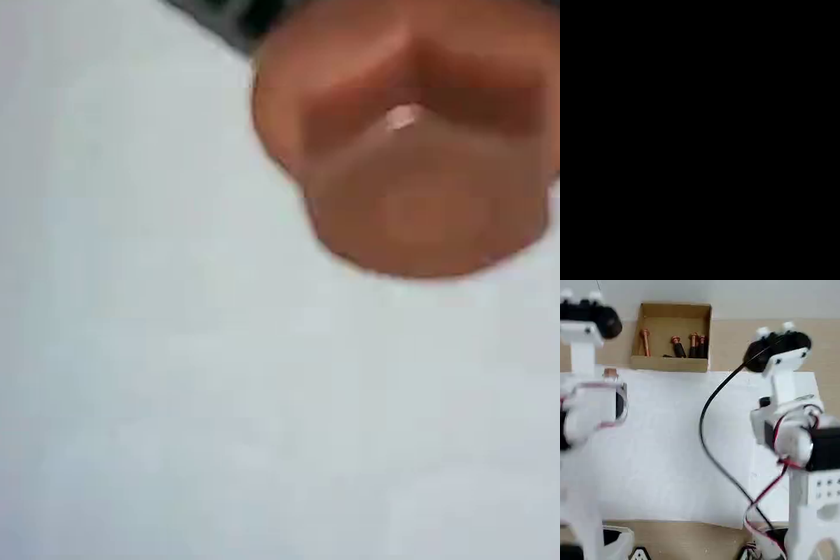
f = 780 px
Operator: checking depth order, the spot at pixel (241, 398) or the bolt at (428, 124) nearer the camera?
[A] the spot at pixel (241, 398)
[B] the bolt at (428, 124)
Robot: B
Operator: How much more depth does the spot at pixel (414, 504) have than the spot at pixel (499, 10)?
[A] 50.8 centimeters
[B] 6.0 centimeters
[C] 12.2 centimeters
[D] 24.9 centimeters
Robot: D
Operator: Can you tell how far the spot at pixel (210, 502) is from the camera?
[A] 30.7 centimeters
[B] 17.0 centimeters
Robot: A
Operator: How much distance separates the camera from the spot at pixel (21, 136)?
[A] 29.9 centimeters
[B] 10.1 centimeters
[C] 17.4 centimeters
[D] 51.4 centimeters
Robot: A
Operator: More than 20 centimeters between the camera and the spot at pixel (105, 365)?
[A] Yes
[B] No
Robot: A
